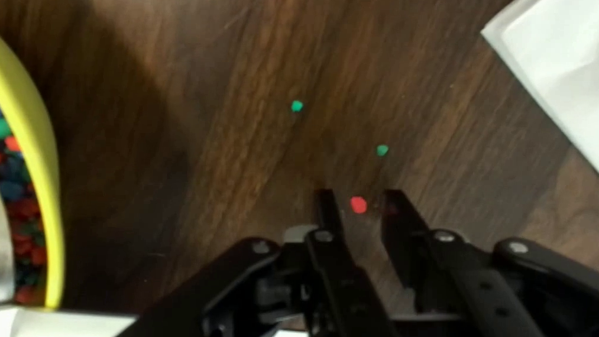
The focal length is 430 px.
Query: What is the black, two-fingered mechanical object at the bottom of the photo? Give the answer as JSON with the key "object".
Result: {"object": "gripper"}
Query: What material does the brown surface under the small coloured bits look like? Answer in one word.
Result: Wood
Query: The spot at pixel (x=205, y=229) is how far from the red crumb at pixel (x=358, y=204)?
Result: Around 0.064 m
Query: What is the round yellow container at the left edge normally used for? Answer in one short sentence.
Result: It is normally used for holding things such as food or small loose items.
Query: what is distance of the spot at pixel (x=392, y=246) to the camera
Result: Around 0.158 m
